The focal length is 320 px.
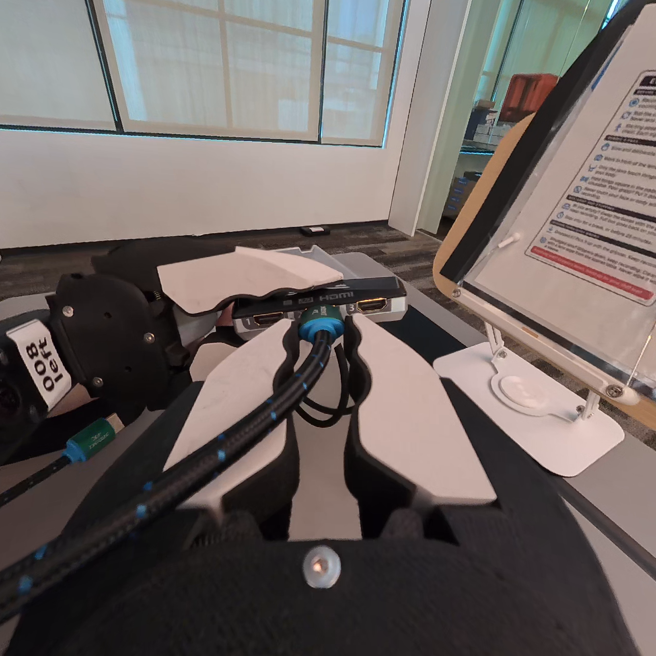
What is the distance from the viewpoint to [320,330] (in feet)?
0.437

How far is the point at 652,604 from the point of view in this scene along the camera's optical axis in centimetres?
27.3

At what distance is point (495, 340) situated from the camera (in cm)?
50.1

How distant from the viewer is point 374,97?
9.898 feet

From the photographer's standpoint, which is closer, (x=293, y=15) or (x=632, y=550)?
(x=632, y=550)

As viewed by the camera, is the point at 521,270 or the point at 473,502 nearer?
the point at 473,502

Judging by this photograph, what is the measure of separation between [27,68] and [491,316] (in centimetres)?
286.3

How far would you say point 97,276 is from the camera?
0.530ft

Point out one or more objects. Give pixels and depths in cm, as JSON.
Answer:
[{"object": "flat grey-and-black HDMI switch", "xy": [317, 299], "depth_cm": 16.3}]

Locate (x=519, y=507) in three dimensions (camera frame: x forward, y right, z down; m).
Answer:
(0.061, 0.037, 0.035)

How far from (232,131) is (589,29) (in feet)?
14.290

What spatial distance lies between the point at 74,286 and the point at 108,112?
2770 mm

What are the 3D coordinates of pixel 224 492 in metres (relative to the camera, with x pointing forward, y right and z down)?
(0.063, -0.021, 0.033)

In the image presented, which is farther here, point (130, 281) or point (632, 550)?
point (632, 550)

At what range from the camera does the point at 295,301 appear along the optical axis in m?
0.165

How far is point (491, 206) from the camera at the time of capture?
0.418m

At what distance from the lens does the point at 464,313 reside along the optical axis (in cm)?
217.8

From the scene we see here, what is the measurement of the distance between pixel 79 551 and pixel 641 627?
1.383ft
